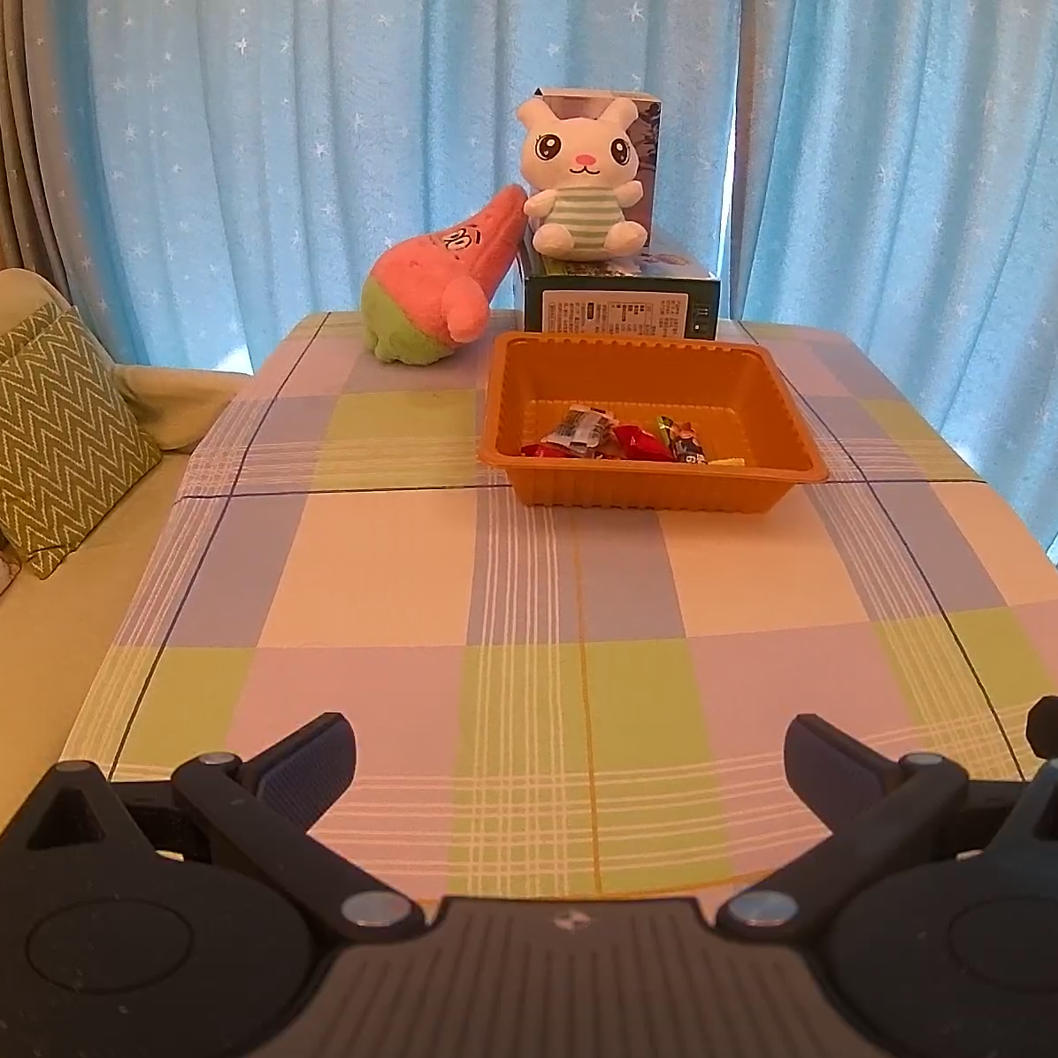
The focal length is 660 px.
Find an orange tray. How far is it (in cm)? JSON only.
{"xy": [782, 398], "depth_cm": 56.5}
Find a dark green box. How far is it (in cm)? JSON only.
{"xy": [619, 304], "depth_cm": 63.7}
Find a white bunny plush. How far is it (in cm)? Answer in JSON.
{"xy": [583, 182], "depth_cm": 58.3}
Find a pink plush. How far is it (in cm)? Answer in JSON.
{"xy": [442, 283], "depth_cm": 66.3}
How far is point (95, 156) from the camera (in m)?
0.883
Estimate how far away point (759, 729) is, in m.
0.387
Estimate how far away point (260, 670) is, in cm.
39.7
